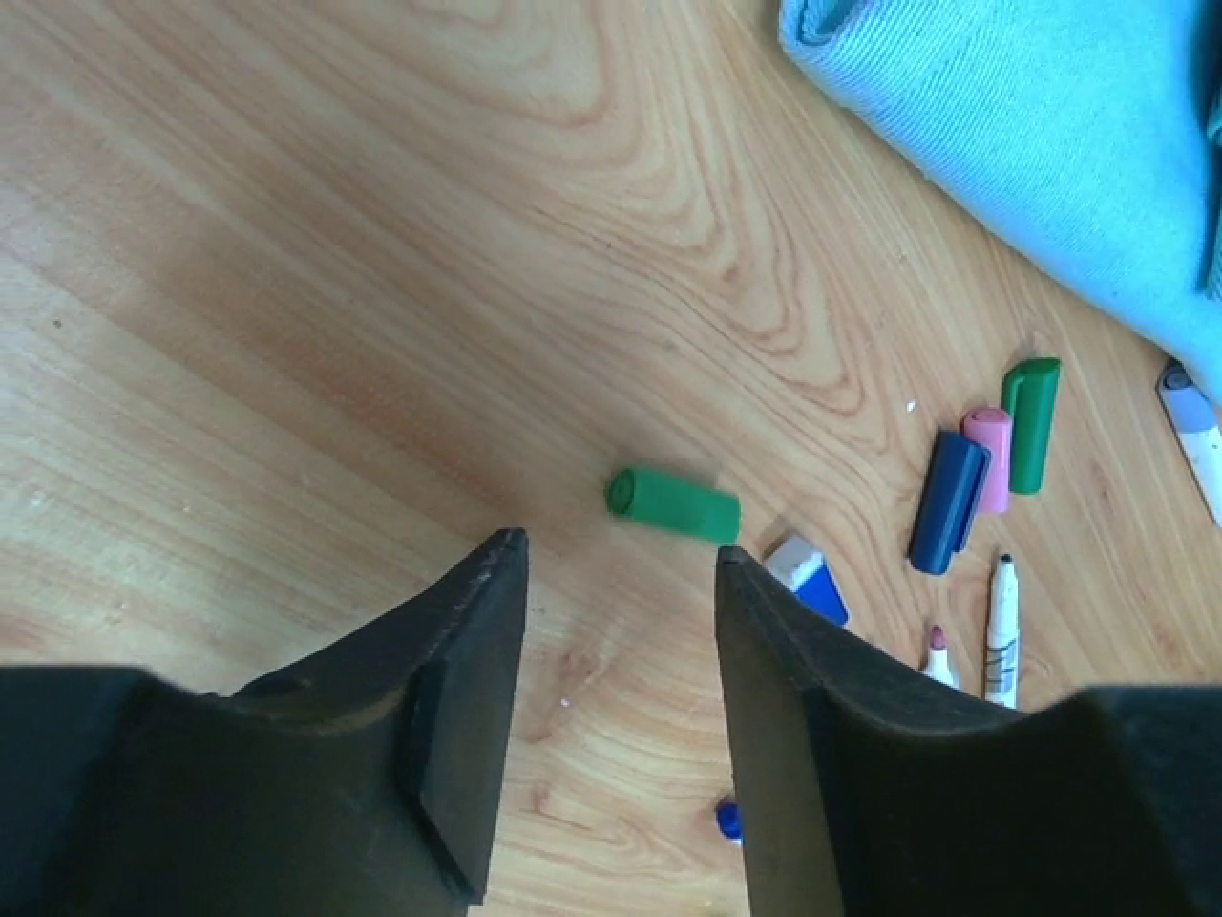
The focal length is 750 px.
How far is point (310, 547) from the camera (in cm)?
13.2
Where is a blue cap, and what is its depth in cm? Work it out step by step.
Location: (957, 472)
Edge pixels: (930, 574), (966, 439)
Size in the image = √((966 - 930)² + (574 - 439)²) = 140 px
Physical size ≈ 4.1 cm
Depth = focal length · physical size / size in the image = 750 · 4.1 / 140 = 22.0 cm
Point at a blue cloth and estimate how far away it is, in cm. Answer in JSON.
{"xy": [1054, 113], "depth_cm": 15.3}
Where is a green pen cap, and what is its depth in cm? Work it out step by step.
Location: (1028, 390)
Edge pixels: (1014, 492), (1034, 360)
Size in the image = √((1034 - 1014)² + (492 - 360)²) = 134 px
Physical size ≈ 4.1 cm
Depth = focal length · physical size / size in the image = 750 · 4.1 / 134 = 22.9 cm
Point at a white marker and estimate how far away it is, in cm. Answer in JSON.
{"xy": [1003, 612], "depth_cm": 25.0}
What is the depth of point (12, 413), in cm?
10.4
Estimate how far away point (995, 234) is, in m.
0.18
